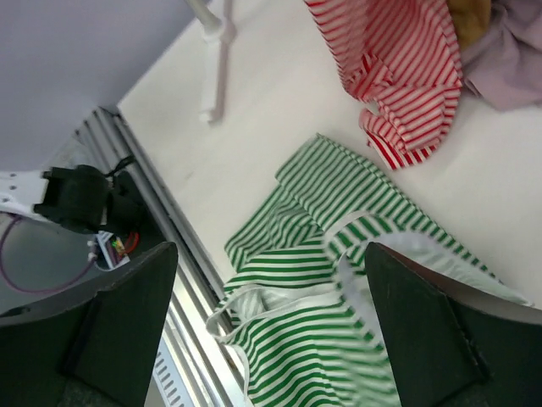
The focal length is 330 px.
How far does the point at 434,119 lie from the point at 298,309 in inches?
9.61

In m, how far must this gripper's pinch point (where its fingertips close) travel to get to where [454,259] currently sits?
0.227

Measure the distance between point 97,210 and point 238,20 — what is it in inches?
16.26

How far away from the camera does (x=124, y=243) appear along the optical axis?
0.547 meters

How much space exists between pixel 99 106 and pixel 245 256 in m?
0.527

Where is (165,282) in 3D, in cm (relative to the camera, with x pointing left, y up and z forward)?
(4.4, -3.1, 13.4)

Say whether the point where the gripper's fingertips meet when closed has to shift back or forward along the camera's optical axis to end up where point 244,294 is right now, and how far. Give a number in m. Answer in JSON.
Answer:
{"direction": "forward", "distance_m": 0.216}

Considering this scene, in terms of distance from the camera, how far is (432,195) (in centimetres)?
37.3

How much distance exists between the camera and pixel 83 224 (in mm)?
447

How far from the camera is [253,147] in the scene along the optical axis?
1.642ft

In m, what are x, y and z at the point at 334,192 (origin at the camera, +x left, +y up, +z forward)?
(-0.071, 0.017, 0.391)

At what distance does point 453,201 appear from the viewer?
0.362 metres

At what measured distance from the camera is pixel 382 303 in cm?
12.8

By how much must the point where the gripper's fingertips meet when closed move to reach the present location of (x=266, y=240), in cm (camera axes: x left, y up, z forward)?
(0.9, -2.3, 28.1)

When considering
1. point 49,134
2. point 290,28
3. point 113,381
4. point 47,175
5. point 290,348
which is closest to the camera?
point 113,381

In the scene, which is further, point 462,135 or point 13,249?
point 13,249

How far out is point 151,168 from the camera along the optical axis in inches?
23.37

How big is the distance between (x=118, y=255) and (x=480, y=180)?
1.769 ft

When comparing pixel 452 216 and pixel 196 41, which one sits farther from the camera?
pixel 196 41

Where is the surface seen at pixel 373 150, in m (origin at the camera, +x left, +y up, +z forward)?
(-0.125, 0.072, 0.418)

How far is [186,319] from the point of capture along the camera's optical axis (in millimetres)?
465

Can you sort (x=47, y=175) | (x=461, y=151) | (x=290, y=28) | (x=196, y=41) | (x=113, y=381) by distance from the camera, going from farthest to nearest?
(x=196, y=41), (x=290, y=28), (x=47, y=175), (x=461, y=151), (x=113, y=381)

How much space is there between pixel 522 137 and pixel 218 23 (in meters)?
0.491

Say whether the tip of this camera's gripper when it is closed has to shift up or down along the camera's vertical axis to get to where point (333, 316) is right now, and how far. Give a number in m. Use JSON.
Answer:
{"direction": "down", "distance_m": 0.089}

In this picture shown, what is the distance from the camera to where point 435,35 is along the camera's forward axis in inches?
13.87

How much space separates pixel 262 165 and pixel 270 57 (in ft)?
0.631

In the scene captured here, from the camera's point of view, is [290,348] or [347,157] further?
[347,157]
